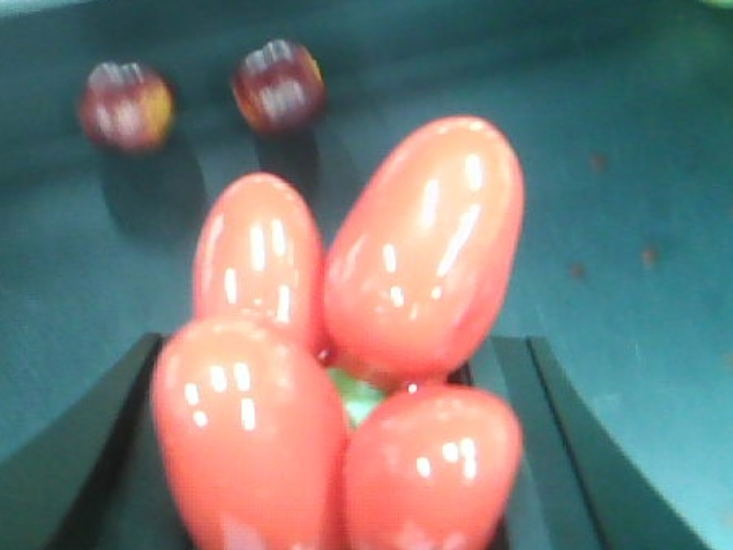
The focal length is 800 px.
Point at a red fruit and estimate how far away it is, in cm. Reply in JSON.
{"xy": [424, 249], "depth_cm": 10.0}
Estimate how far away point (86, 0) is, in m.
0.59
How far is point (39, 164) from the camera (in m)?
0.58
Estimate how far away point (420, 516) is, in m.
0.08
